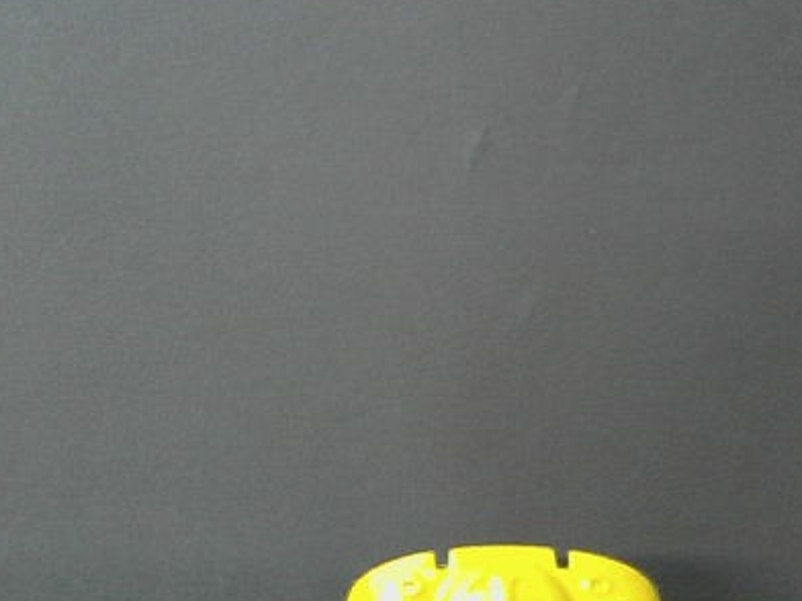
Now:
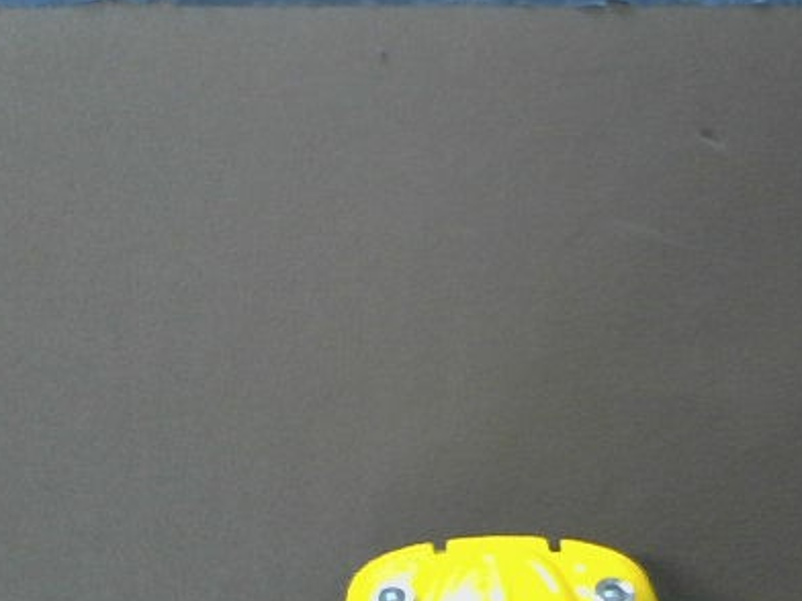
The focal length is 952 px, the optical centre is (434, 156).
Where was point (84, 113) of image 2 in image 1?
out of view
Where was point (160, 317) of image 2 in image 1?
out of view
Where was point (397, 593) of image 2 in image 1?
moved
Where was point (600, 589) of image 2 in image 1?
moved
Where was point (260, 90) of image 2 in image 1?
out of view
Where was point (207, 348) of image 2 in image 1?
out of view
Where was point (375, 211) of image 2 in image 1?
out of view
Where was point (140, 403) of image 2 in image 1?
out of view
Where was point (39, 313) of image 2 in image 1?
out of view
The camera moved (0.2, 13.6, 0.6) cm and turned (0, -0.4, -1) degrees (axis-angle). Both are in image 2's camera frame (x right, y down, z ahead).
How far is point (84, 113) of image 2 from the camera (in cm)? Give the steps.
Same point in image 1: out of view, so can't triangulate
Depth by eye ≈ 17.0 cm
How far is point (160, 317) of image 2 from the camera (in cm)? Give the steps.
Same point in image 1: out of view, so can't triangulate
Depth by eye ≈ 16.6 cm
